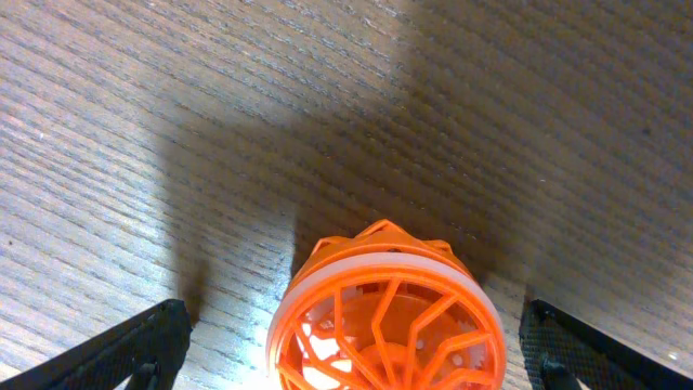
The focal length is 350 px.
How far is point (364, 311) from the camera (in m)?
0.07
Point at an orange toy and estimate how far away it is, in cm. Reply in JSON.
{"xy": [386, 321], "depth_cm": 7.0}
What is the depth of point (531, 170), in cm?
8.5
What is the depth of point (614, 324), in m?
0.10
